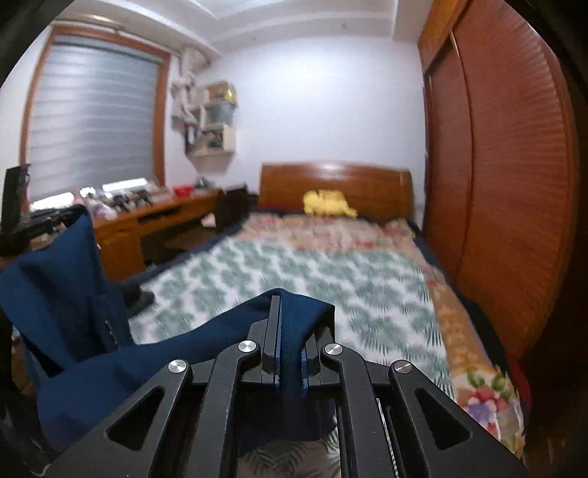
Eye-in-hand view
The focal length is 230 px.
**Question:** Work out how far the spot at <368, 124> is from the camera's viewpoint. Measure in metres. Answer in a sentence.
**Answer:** The distance between the lens and the spot at <368, 124> is 1.81 metres.

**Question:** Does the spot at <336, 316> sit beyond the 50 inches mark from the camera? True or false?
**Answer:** false

